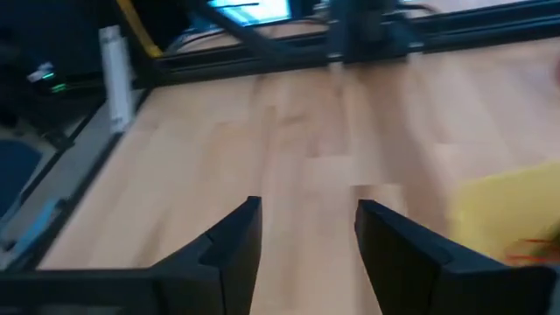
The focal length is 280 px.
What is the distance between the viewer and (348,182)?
0.281m

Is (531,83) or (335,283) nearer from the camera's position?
(335,283)

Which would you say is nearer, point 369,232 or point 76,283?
point 76,283

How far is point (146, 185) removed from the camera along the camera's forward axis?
0.333 meters

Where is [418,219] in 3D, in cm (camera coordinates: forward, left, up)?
(24.2, -11.3, -5.2)

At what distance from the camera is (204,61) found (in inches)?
19.08

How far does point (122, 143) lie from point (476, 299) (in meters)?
0.438

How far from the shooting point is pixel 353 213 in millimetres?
257

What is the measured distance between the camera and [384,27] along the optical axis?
0.380 m

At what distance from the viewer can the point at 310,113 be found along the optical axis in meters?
0.361

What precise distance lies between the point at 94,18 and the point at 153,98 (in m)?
0.137

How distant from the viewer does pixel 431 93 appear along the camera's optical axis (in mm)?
343

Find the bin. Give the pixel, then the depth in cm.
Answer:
(507, 214), 19.8 cm

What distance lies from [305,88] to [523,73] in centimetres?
26.3

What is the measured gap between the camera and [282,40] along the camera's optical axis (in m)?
0.448

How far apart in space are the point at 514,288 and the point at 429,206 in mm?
227

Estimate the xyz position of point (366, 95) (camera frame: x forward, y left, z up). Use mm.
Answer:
(363, -102, 80)

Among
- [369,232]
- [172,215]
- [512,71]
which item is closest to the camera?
[369,232]
